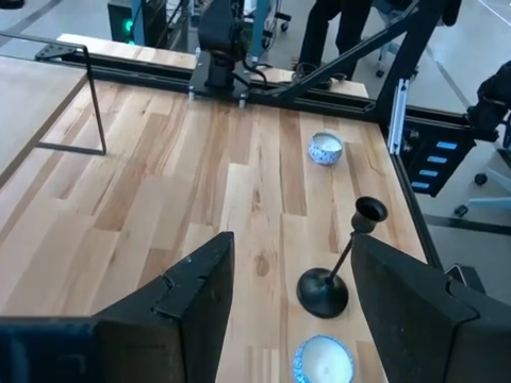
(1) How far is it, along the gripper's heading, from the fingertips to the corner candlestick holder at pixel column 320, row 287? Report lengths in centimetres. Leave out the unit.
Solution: 27.5
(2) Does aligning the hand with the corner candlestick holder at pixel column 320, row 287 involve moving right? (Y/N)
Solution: Y
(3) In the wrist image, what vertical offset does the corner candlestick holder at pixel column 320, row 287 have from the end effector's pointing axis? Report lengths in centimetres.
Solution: down 20.5
